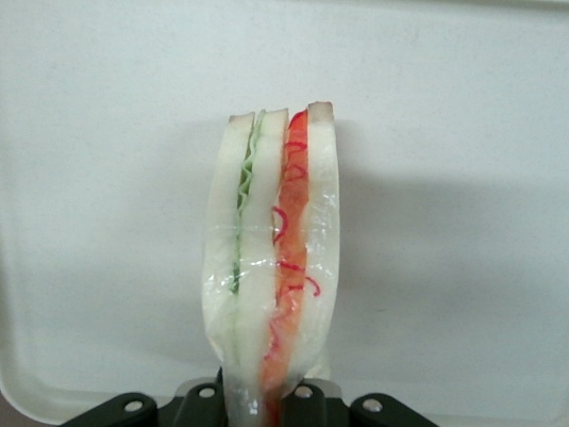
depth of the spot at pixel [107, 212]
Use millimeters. 239 millimeters
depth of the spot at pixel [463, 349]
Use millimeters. 253 millimeters
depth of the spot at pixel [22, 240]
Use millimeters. 246 millimeters
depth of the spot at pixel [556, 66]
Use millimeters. 209 millimeters
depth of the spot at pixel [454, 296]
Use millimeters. 244 millimeters
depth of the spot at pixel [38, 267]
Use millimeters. 250 millimeters
